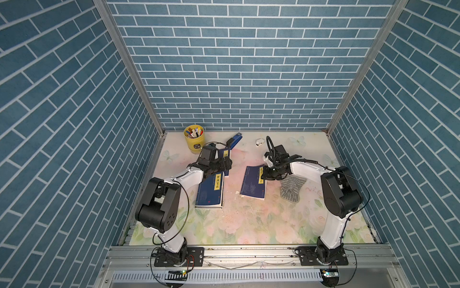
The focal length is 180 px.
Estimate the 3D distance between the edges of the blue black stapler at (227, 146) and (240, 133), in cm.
13.6
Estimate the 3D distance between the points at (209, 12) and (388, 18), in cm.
76.2
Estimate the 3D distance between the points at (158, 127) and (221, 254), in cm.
89.0
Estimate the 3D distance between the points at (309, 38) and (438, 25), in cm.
42.1
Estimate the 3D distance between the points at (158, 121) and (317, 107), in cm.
103.9
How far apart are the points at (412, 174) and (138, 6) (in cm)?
127.5
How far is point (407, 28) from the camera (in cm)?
69.6
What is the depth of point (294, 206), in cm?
89.7
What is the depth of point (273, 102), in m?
1.091
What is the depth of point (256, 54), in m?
0.872
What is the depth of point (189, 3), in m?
0.717
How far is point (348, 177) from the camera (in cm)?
53.5
